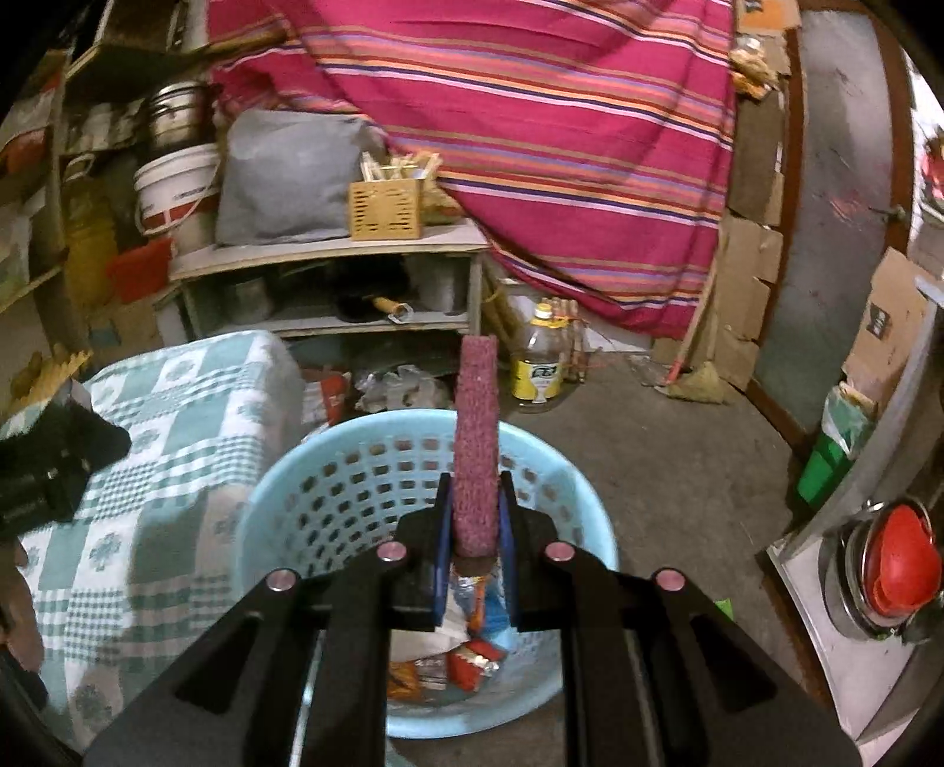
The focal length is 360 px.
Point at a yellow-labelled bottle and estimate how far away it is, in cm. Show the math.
Pixel: (538, 353)
Edge pixels: (531, 412), (546, 303)
Size in the image = √((546 - 531)² + (412 - 303)²) = 110 px
Physical size ≈ 34.2 cm
Distance from the camera = focal length × physical size / size in the image = 360 × 34.2 / 110 = 111.9 cm
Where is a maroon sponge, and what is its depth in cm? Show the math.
Pixel: (477, 390)
Edge pixels: (454, 446), (497, 446)
Size in the image = 497 - 454 = 43 px
Physical size ≈ 1.4 cm
Distance from the camera = focal length × physical size / size in the image = 360 × 1.4 / 43 = 11.7 cm
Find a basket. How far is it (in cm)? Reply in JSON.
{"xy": [382, 209], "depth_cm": 67.3}
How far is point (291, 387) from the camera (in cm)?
47.2
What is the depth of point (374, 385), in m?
0.954
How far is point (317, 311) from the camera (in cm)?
87.6
